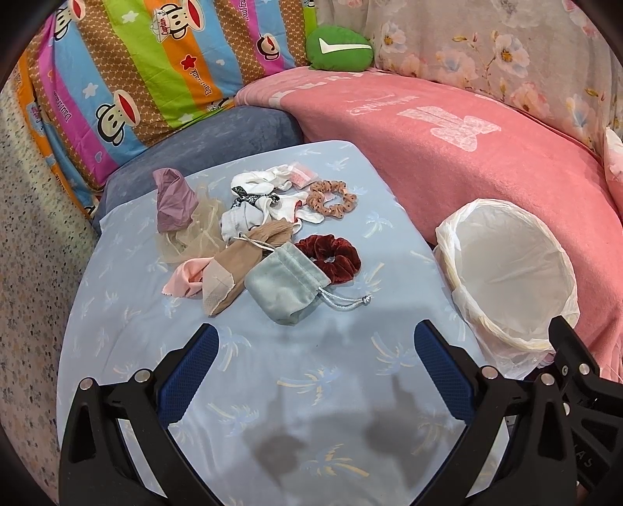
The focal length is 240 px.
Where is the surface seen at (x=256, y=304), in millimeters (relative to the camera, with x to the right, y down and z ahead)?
(-70, 57, 265)

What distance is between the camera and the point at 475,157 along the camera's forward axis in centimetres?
35.0

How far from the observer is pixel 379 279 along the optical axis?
0.267m

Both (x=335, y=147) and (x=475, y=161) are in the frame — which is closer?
(x=475, y=161)

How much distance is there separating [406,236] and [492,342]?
176mm

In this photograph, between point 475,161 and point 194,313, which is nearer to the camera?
point 194,313

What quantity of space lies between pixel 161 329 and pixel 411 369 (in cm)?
29.7

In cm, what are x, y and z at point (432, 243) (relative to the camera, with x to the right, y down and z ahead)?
(26.1, -2.5, 50.1)

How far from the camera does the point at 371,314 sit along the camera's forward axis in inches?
9.52

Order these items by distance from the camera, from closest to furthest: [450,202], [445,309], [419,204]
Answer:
[445,309] → [450,202] → [419,204]

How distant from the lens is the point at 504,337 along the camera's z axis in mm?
180

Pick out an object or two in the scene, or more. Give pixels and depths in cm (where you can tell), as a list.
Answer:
- dark red velvet scrunchie [331,255]: 28.1 cm
- mauve cloth [173,199]: 27.5 cm
- striped cartoon quilt [129,78]
- green cushion [339,49]: 86.9 cm
- grey drawstring pouch [286,286]: 24.6 cm
- pink blanket [467,164]: 35.1 cm

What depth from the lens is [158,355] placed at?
0.751 ft

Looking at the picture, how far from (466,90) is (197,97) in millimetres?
1146

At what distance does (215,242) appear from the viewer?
0.282 m

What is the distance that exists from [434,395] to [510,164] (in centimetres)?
44.4

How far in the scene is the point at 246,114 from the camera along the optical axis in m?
0.772

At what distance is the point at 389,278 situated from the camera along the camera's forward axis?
26.5cm
